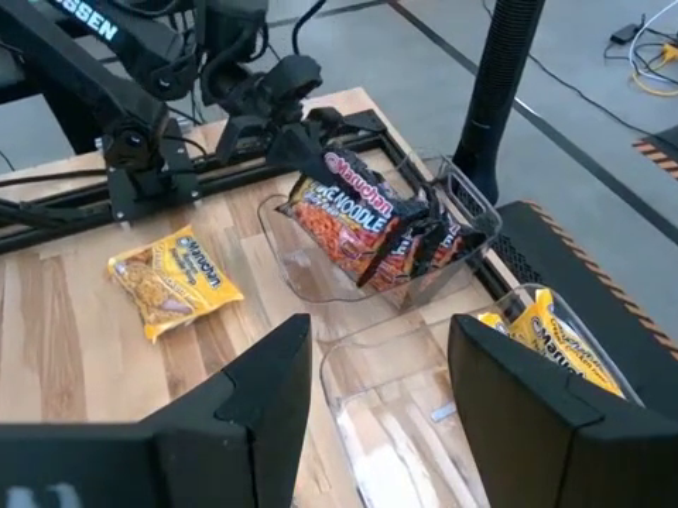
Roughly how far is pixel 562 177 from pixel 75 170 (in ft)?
5.837

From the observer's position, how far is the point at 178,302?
0.545 meters

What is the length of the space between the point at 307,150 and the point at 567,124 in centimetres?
196.9

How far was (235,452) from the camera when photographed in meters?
0.053

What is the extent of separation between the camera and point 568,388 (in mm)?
69

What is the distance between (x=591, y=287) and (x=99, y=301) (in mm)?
1407

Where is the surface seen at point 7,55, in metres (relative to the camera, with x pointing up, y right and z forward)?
(0.377, -0.629, 0.861)

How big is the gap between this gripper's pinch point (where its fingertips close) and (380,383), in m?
0.428

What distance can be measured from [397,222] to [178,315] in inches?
10.94

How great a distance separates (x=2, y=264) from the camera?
625mm

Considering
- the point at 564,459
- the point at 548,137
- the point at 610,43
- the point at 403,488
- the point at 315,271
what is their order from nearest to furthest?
1. the point at 564,459
2. the point at 403,488
3. the point at 315,271
4. the point at 548,137
5. the point at 610,43

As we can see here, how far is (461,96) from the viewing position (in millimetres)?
2252

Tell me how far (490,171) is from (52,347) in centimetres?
145.6

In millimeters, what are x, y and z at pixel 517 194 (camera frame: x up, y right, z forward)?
(239, 713, 1822)

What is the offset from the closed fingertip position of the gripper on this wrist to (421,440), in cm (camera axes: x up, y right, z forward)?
(-17.6, 7.6, 36.6)

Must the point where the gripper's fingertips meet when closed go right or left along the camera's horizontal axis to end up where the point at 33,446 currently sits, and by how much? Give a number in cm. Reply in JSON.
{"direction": "left", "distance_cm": 3.4}

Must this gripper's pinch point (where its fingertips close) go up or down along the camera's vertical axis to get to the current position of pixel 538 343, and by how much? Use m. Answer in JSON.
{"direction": "down", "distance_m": 0.068}

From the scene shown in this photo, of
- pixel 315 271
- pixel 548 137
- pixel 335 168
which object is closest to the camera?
pixel 335 168

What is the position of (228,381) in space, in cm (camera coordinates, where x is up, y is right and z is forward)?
(-1.9, -1.7, 6.9)

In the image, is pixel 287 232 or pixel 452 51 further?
pixel 452 51

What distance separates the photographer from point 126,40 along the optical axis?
499 millimetres

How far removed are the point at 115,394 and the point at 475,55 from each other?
2563mm

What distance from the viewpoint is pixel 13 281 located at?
0.606m

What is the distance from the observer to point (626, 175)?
1.875 metres

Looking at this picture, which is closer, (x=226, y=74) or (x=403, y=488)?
(x=403, y=488)

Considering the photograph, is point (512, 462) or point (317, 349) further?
point (317, 349)

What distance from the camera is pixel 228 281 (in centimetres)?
57.4
